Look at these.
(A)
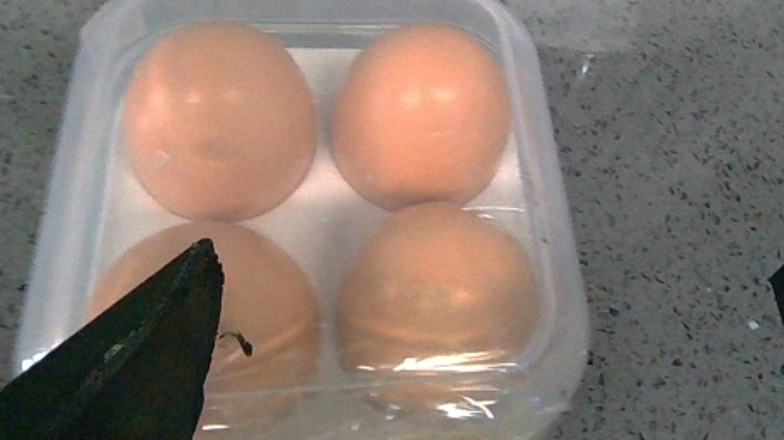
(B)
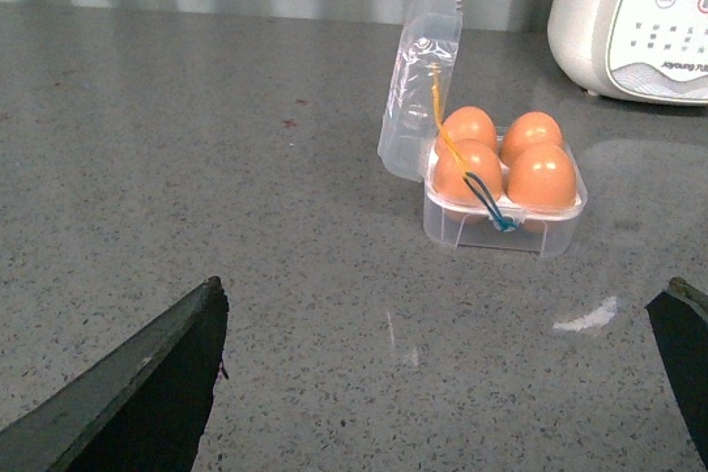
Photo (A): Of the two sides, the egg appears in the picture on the left.
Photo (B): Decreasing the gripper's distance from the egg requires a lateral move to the right.
